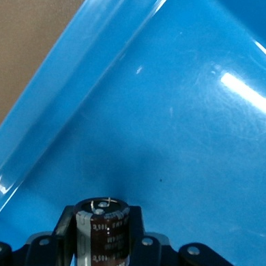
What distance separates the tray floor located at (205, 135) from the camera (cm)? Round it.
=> 15 centimeters.
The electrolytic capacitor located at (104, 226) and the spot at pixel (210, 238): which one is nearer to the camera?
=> The electrolytic capacitor located at (104, 226) is closer to the camera.
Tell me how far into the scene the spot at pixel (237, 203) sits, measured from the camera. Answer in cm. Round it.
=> It's 17 centimeters away.
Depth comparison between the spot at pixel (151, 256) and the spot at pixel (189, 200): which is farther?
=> The spot at pixel (189, 200) lies farther out.
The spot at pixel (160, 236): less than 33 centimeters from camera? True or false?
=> True.
